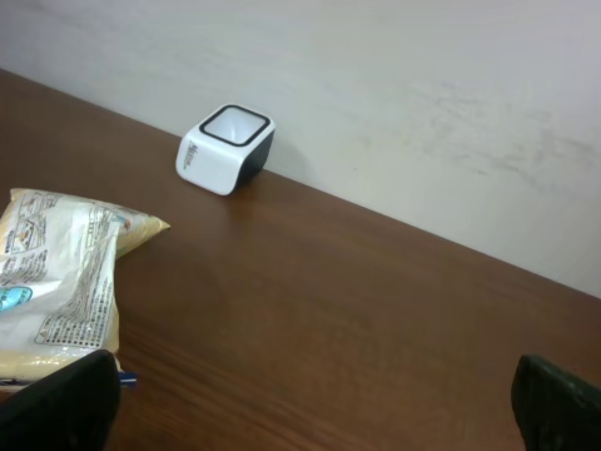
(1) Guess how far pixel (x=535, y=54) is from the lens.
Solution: approximately 49.0 cm
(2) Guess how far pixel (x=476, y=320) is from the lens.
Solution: approximately 44.9 cm
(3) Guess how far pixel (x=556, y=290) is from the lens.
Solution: approximately 57.0 cm
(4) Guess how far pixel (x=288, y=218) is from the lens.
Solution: approximately 53.9 cm
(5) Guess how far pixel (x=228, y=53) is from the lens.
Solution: approximately 61.0 cm
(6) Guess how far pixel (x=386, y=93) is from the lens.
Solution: approximately 56.3 cm
